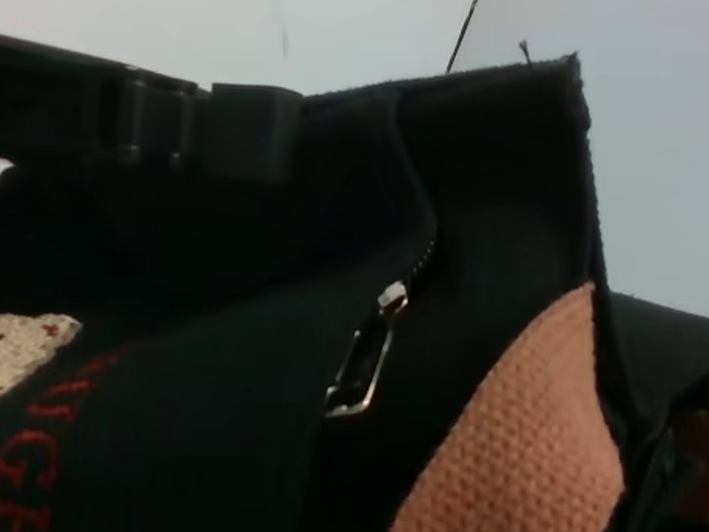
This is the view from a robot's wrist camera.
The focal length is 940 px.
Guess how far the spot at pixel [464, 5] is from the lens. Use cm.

Approx. 79.9 cm

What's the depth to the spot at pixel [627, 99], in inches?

Approx. 26.5 in

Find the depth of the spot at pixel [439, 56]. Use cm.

Approx. 79.1 cm

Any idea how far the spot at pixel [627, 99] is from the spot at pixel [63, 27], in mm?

Approx. 384 mm

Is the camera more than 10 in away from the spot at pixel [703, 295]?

Yep

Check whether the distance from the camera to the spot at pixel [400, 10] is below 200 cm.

Yep

